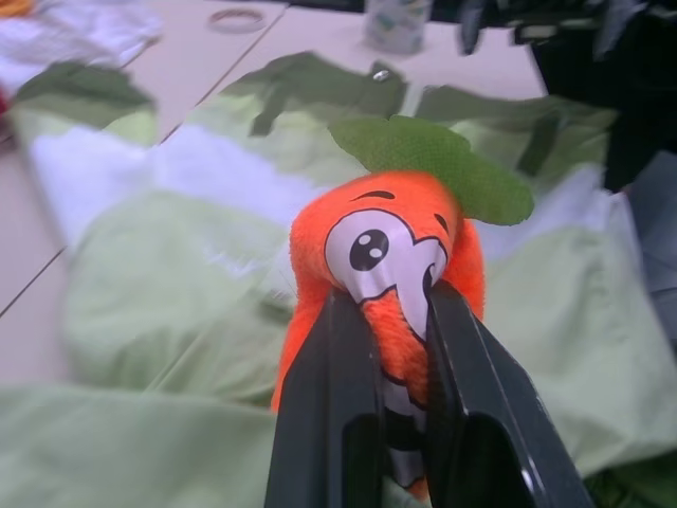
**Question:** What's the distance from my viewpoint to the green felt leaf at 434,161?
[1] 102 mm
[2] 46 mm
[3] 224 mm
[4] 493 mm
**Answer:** 1

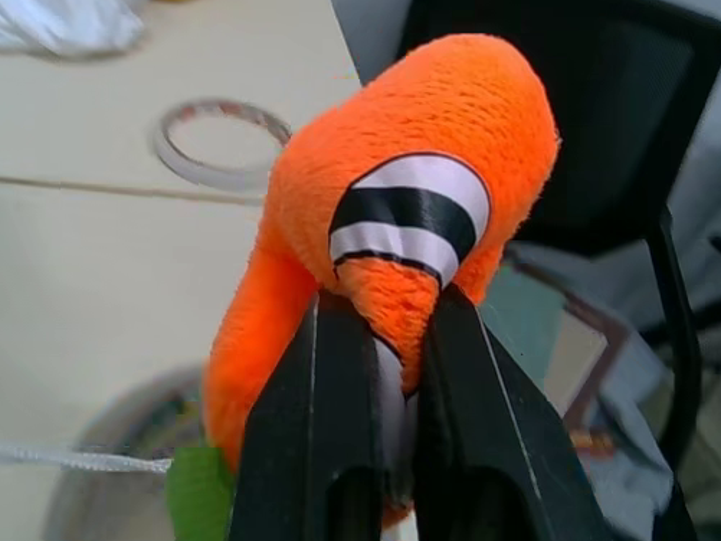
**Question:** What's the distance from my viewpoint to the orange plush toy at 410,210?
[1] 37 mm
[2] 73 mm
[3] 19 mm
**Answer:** 2

